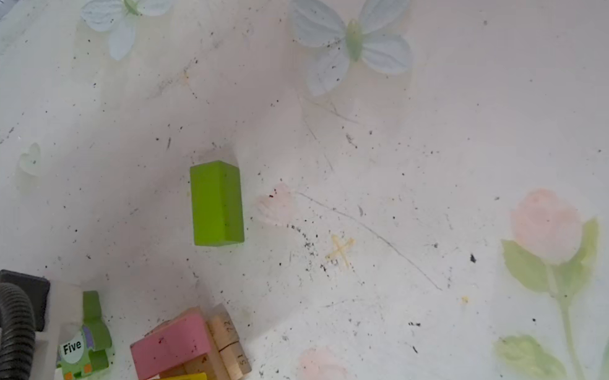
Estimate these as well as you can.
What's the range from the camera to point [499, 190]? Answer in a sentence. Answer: The depth of point [499, 190] is 27.7cm.
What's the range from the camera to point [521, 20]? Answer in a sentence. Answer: The depth of point [521, 20] is 28.8cm.
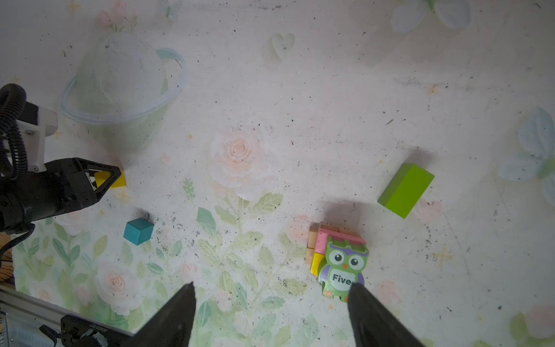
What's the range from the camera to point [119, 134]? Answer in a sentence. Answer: The depth of point [119, 134] is 35.6cm.
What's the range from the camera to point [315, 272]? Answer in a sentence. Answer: The depth of point [315, 272] is 26.4cm.
